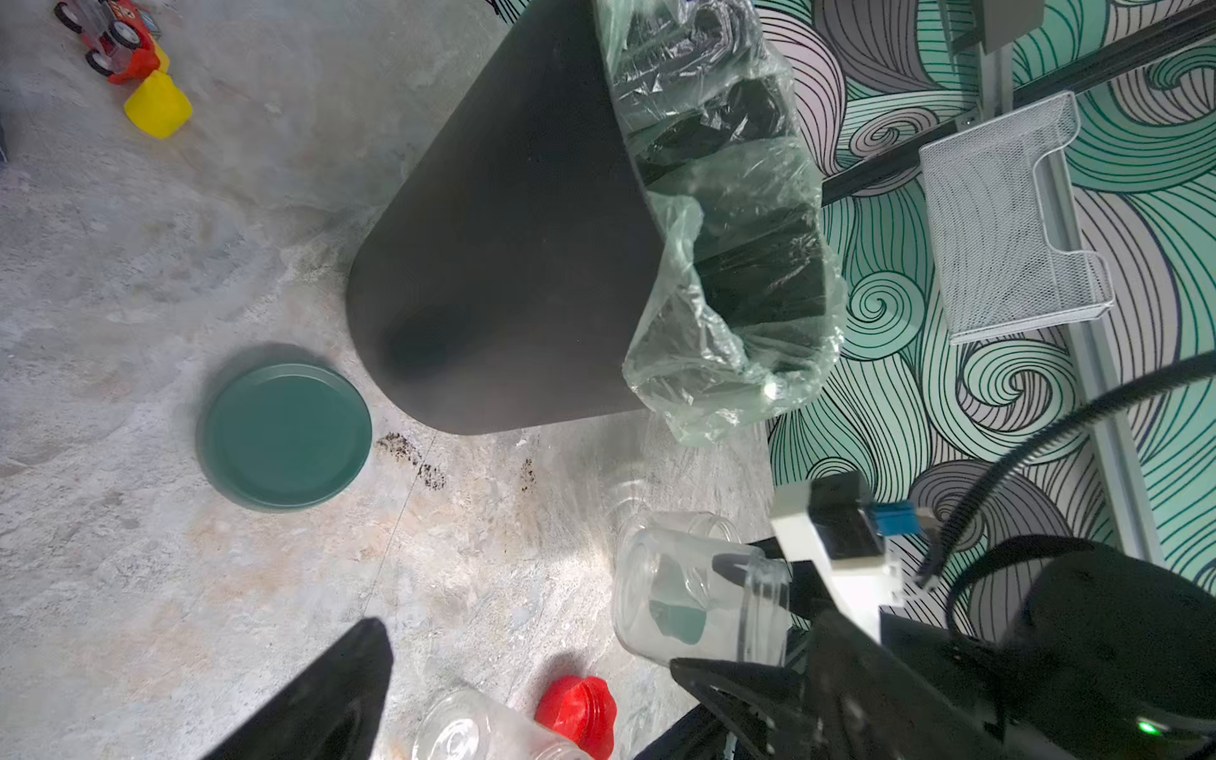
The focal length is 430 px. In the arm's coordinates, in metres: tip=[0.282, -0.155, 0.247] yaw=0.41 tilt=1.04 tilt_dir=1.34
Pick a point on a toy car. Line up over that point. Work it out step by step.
Toy car: pixel (109, 32)
Going straight down, the gripper lands at: (315, 565)
Error right in the image ≈ -0.136 m
Error up in the image ≈ 0.243 m
Image right, in the arm's axes = (cos(yaw), sin(yaw)) = (cos(0.41), sin(0.41)) = (0.917, 0.399)
Image up, in the arm's axes = (-sin(yaw), cos(yaw)) = (-0.399, 0.917)
Move = error right × image right + error up × image up = -0.136 × (0.917, 0.399) + 0.243 × (-0.399, 0.917) = (-0.222, 0.169) m
Target = tip + move = (0.282, -0.155) + (-0.222, 0.169) = (0.060, 0.014) m
Length of the move = √((-0.222)² + 0.169²) = 0.279 m
Already lined up (within 0.02 m)? 0.279 ≥ 0.02, so no
